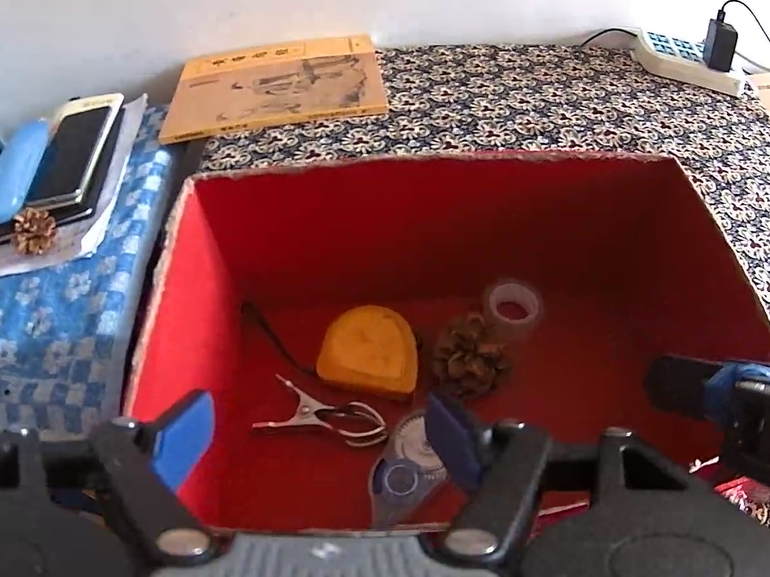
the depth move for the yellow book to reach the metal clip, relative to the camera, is closer
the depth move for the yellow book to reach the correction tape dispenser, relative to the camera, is closer
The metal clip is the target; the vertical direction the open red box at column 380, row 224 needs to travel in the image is down.
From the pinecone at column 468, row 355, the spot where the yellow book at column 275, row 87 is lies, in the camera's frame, 14 cm to the left, 27 cm up and 26 cm forward.
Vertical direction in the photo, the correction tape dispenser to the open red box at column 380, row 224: up.
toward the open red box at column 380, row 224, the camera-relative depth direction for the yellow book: closer
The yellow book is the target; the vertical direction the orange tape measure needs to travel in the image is up.
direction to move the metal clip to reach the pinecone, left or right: right
